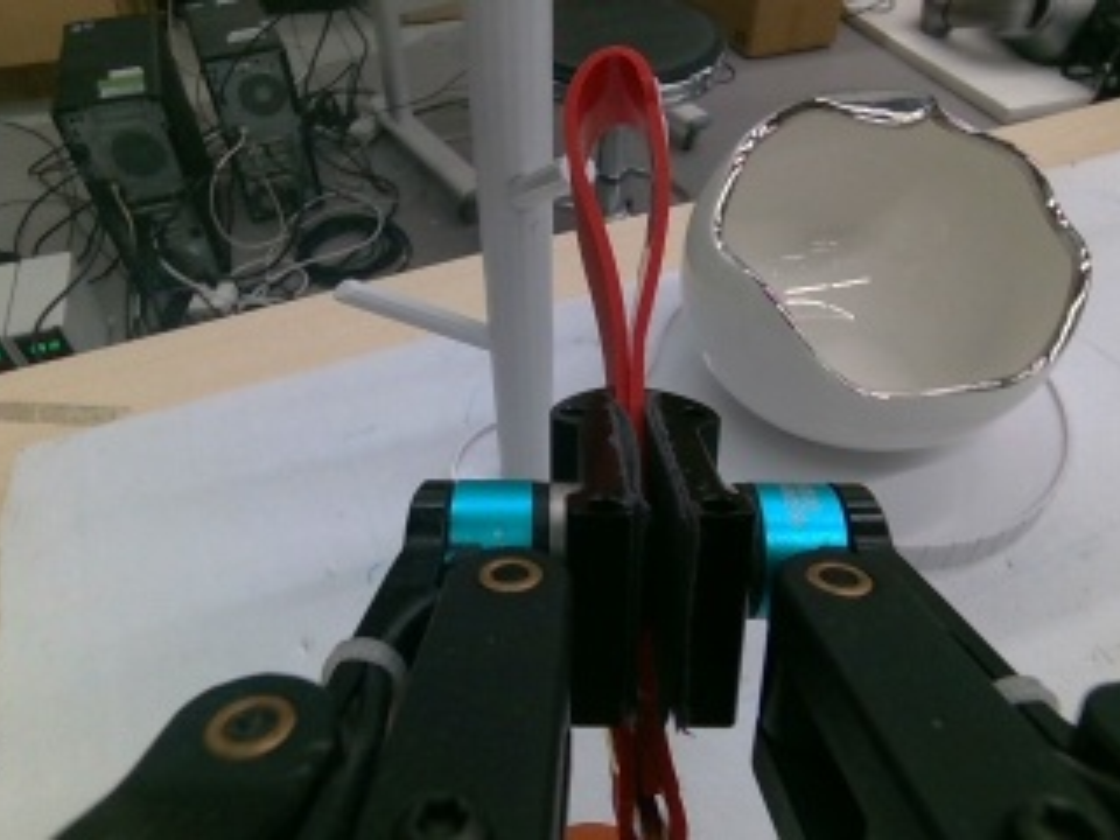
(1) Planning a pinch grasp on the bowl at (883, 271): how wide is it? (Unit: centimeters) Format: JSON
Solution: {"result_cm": 13}
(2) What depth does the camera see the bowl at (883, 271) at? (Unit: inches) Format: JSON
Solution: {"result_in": 12}
